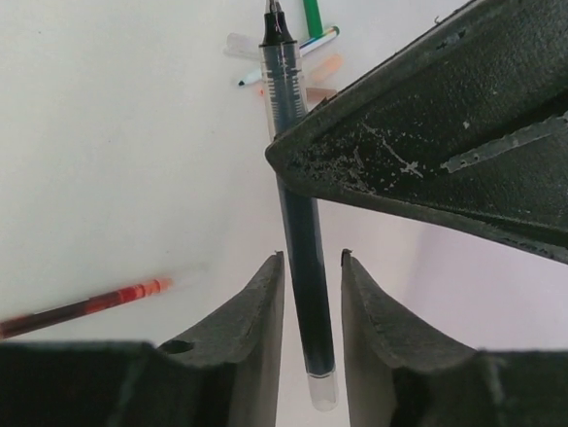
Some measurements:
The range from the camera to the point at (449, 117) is 0.08 m.
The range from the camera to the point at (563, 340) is 0.56 m.
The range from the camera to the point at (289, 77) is 0.10 m.
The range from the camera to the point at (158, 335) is 0.32 m.
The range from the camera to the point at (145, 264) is 0.30 m.
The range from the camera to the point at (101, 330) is 0.28 m.
